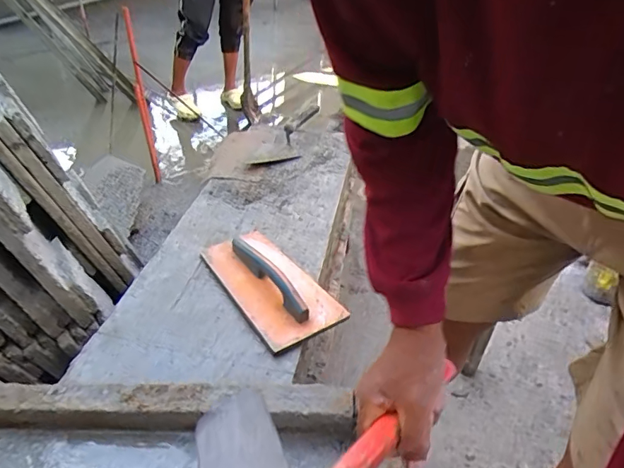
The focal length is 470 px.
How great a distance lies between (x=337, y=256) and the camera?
122.5 centimetres

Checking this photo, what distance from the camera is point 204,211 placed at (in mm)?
1084

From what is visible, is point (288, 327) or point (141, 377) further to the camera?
point (288, 327)

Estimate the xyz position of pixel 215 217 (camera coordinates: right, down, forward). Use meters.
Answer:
(-0.226, -0.039, 1.072)

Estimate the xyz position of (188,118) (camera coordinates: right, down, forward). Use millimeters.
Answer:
(-716, -666, 2636)

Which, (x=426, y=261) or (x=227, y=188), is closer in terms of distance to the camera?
(x=426, y=261)

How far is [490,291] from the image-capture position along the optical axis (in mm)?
704

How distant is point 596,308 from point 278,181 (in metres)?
1.062

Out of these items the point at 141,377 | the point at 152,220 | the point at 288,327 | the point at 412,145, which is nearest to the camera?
the point at 412,145

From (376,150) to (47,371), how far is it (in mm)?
803

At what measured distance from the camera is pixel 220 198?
1.132 metres

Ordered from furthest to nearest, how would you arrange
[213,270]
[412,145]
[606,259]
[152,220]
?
[152,220] > [213,270] > [606,259] > [412,145]

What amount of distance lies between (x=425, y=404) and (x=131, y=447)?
397 millimetres

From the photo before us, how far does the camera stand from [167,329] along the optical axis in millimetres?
789

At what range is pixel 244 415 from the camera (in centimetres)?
30.8

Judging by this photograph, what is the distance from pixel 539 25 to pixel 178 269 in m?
0.787

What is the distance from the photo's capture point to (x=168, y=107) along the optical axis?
8.303 feet

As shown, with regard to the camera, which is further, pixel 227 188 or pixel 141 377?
pixel 227 188

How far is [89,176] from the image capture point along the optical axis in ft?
5.482

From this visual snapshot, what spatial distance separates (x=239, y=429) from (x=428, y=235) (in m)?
0.269

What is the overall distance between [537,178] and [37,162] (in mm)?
875

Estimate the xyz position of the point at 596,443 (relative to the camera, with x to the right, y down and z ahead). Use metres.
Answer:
(0.311, 0.231, 0.537)

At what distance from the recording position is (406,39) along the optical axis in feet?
1.182
